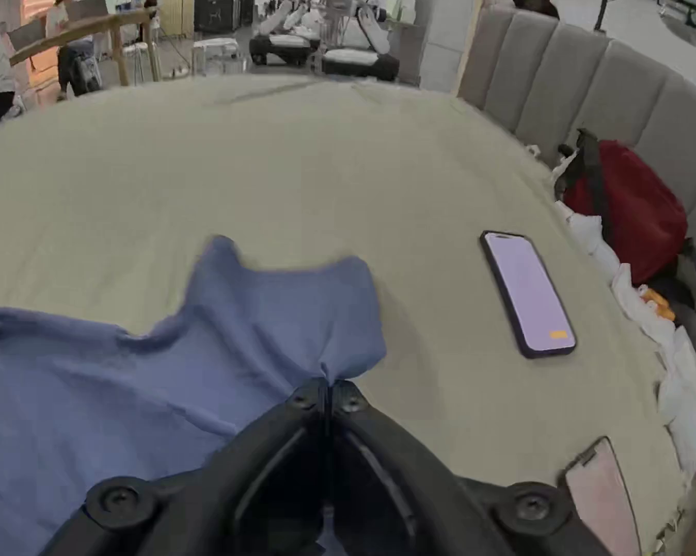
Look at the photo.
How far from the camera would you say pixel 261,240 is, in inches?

Around 10.4in.

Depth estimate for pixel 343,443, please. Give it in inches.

The camera is 3.0in from pixel 343,443.

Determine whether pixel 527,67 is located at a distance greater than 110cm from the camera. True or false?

false

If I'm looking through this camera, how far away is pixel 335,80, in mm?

Somewhere near 710mm.

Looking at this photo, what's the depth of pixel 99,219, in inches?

It's 9.6in away.

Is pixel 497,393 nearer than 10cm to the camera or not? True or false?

false

